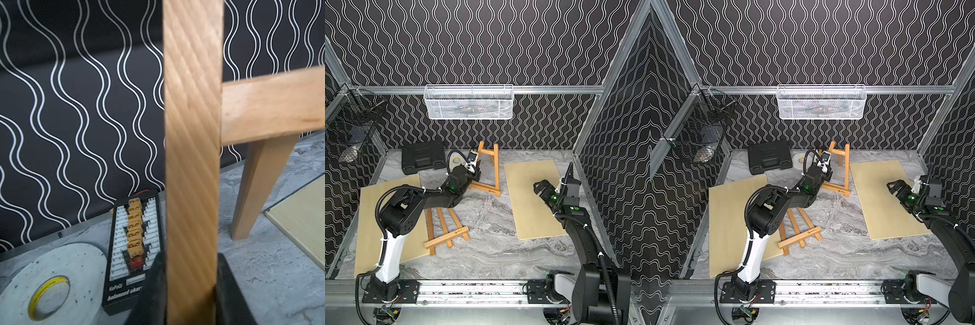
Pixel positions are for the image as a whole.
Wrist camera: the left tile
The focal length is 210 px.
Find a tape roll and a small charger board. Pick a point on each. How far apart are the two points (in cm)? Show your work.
Tape roll: pixel (44, 295), depth: about 22.8 cm
Small charger board: pixel (132, 256), depth: about 24.3 cm
Difference across the image: about 9.6 cm
Depth difference = 24.3 - 22.8 = 1.5 cm
Total distance = sqrt(difference across the image^2 + depth difference^2) = sqrt(9.6^2 + 1.5^2) = 9.7 cm
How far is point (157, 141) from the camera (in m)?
0.335
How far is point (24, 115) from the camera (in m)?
0.255
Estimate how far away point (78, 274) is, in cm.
24.1
